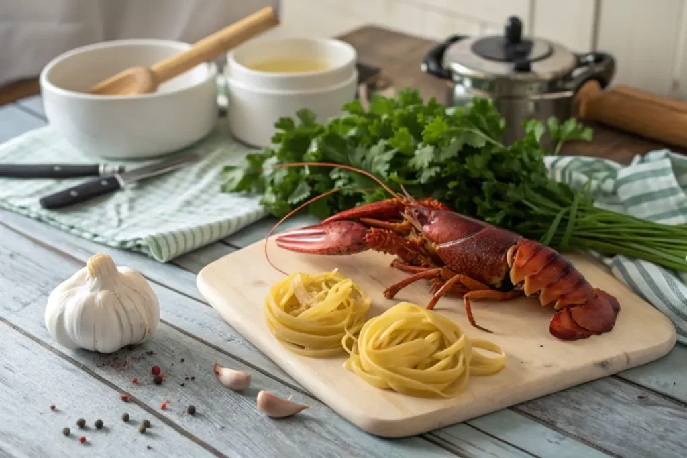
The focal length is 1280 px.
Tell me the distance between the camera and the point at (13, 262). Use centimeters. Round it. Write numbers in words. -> one hundred eleven centimetres
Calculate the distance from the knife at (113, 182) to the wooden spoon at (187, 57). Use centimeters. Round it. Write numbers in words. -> fifteen centimetres
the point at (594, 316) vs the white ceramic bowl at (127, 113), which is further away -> the white ceramic bowl at (127, 113)
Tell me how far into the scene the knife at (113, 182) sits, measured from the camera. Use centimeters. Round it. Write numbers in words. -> one hundred twenty centimetres
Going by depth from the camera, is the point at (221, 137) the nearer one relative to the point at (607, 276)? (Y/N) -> N
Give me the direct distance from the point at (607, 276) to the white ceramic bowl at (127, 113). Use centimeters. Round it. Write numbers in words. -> forty-seven centimetres
